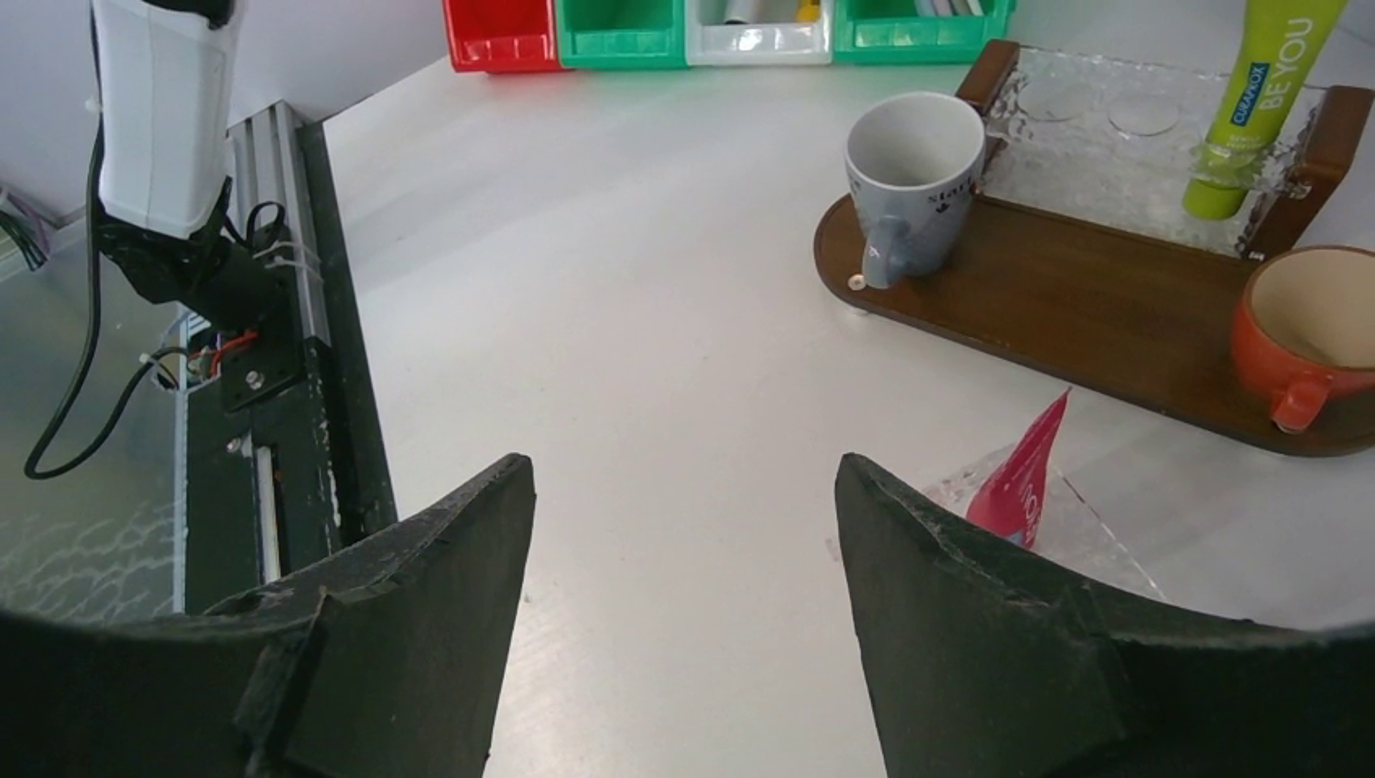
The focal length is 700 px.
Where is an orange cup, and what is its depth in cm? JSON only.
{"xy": [1317, 324], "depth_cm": 30.6}
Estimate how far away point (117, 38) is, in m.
0.364
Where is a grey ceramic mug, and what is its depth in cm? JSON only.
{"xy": [913, 162], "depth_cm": 38.4}
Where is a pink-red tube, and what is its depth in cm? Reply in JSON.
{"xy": [1019, 478], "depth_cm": 24.2}
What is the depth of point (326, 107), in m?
0.788
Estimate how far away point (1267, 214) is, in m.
0.362
